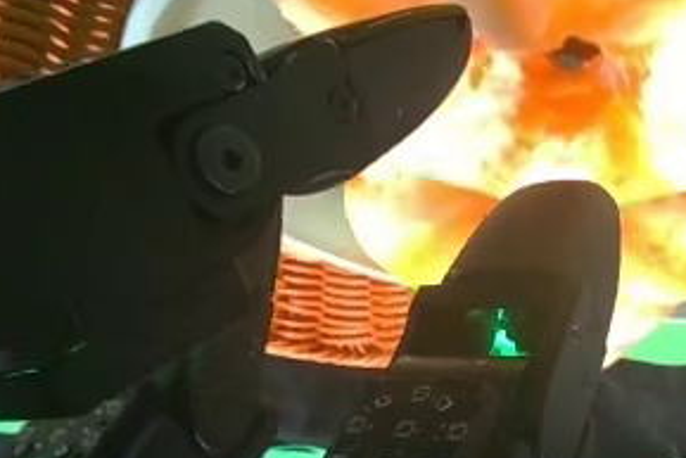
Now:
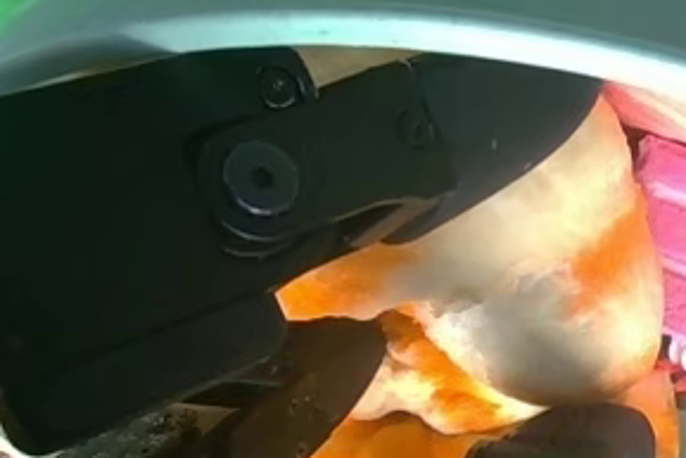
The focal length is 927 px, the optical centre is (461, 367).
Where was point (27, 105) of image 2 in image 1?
on the gripper
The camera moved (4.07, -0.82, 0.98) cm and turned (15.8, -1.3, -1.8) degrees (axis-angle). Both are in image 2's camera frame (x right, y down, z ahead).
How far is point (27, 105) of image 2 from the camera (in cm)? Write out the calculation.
Same point in image 1: it moves with the camera, so can't triangulate
Depth by eye: about 6.9 cm
